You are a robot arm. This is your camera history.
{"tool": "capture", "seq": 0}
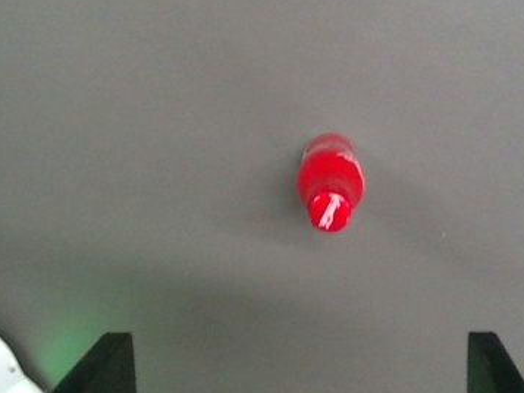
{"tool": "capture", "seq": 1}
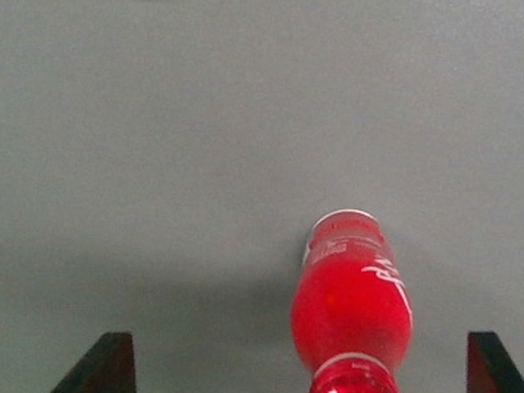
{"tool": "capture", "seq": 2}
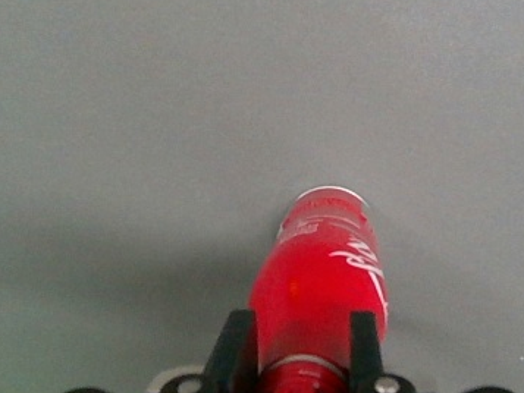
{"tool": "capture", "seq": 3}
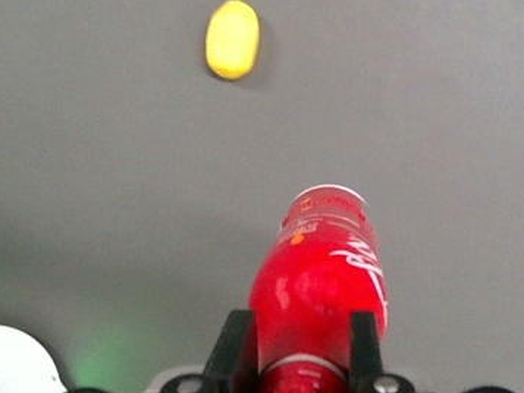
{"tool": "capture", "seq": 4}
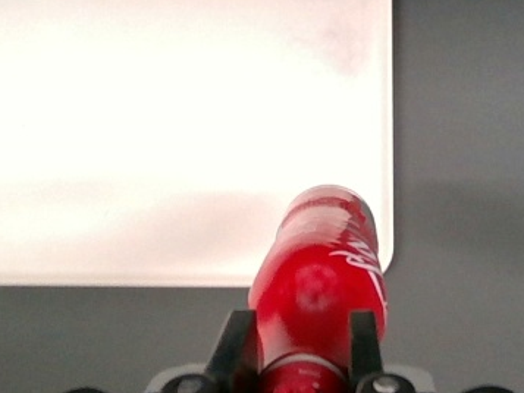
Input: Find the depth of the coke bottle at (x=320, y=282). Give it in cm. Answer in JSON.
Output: {"value_cm": 18.7}
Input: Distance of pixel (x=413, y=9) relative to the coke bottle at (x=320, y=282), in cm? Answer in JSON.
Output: {"value_cm": 30.2}
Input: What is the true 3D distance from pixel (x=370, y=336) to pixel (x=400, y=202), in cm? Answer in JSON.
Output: {"value_cm": 33.2}
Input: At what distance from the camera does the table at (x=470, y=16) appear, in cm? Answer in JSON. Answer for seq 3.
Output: {"value_cm": 58.8}
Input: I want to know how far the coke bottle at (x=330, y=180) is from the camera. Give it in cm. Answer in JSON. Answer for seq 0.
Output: {"value_cm": 37.0}
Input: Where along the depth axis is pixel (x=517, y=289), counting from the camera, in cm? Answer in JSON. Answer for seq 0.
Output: {"value_cm": 54.0}
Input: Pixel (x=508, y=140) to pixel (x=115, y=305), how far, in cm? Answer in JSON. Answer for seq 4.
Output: {"value_cm": 36.0}
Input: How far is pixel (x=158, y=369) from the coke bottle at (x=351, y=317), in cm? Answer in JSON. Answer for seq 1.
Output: {"value_cm": 20.7}
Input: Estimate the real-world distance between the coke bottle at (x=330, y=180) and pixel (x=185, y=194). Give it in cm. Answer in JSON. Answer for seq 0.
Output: {"value_cm": 21.5}
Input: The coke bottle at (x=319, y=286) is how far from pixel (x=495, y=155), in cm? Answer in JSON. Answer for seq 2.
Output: {"value_cm": 16.3}
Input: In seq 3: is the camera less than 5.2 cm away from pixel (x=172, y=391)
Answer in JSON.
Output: {"value": false}
